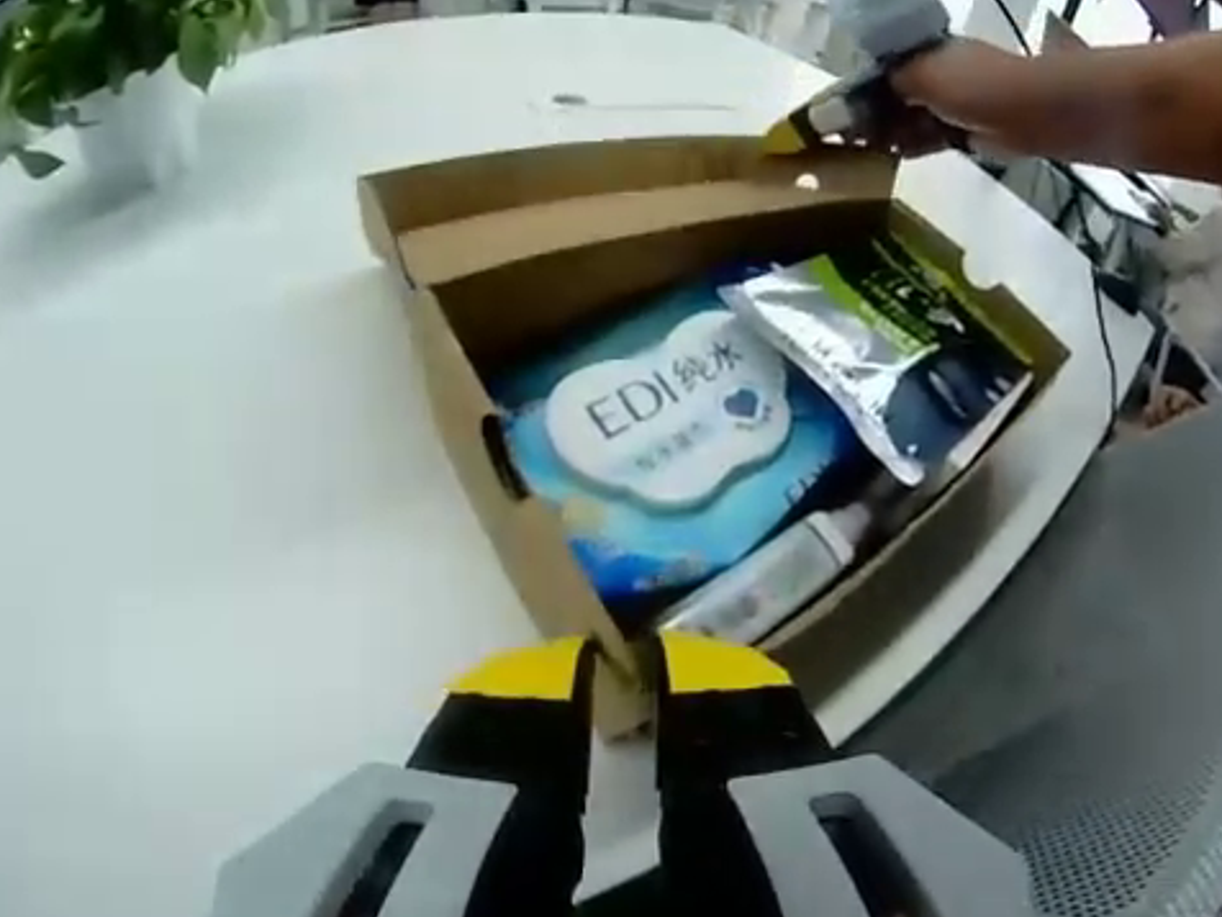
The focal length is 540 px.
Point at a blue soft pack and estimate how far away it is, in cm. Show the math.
Pixel: (668, 432)
Opposite edges: (605, 328), (750, 550)
Size in the image = sqrt((750 - 605)**2 + (550 - 328)**2) = 265 px
Physical size ~ 11.3 cm
Depth = focal length * physical size / size in the image = 540 * 11.3 / 265 = 23.0 cm
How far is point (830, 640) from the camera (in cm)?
20.6
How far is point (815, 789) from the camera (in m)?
0.053
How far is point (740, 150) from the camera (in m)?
0.369
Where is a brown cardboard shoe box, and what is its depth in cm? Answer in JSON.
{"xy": [527, 245], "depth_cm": 20.6}
